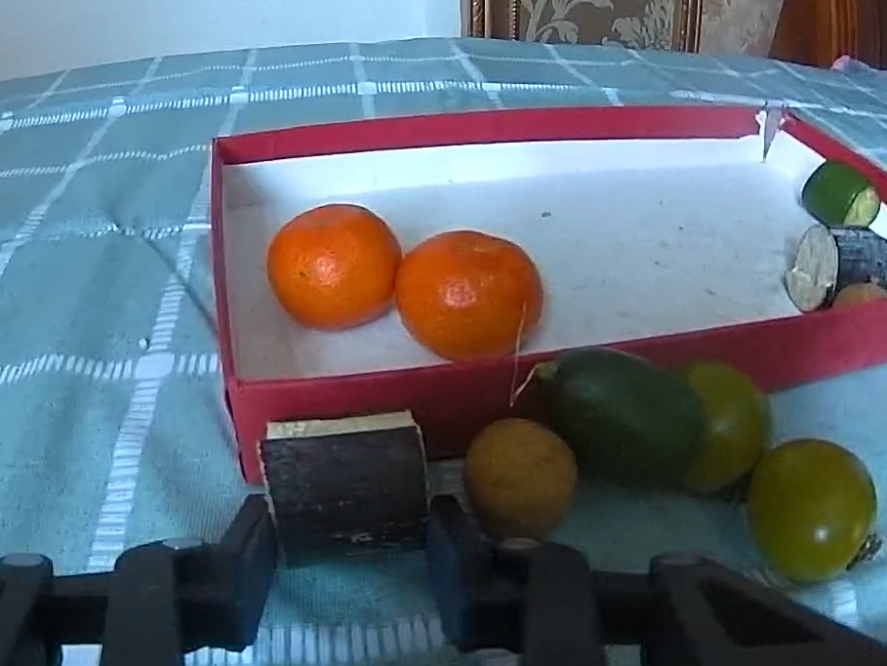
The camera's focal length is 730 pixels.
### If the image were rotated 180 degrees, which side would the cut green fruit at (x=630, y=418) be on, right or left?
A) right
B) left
B

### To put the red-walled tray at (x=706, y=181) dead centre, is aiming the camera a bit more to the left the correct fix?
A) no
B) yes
A

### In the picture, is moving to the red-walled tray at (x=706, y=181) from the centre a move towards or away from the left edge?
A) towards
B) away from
B

